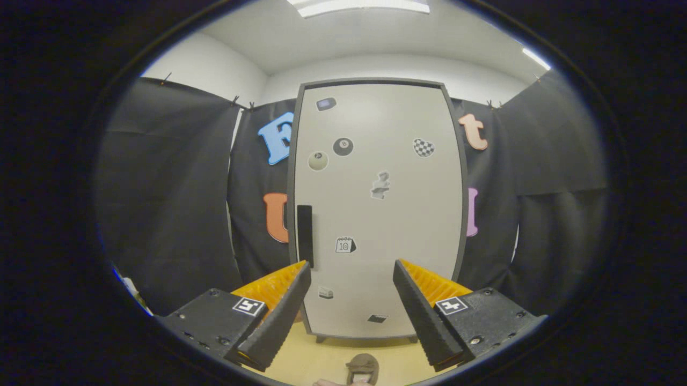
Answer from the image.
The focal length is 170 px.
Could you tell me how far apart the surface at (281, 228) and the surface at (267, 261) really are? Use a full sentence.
The estimated distance from the surface at (267, 261) to the surface at (281, 228) is 0.225 meters.

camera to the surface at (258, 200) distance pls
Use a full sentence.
The surface at (258, 200) has a depth from the camera of 0.739 meters.

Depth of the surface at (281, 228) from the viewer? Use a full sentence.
In camera coordinates, the surface at (281, 228) has a depth of 0.711 meters.

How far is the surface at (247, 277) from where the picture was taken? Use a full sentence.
From the viewpoint of this photo, the surface at (247, 277) is 0.748 meters away.

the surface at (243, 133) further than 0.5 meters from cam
Yep.

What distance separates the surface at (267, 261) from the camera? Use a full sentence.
The surface at (267, 261) is at a depth of 0.711 meters.

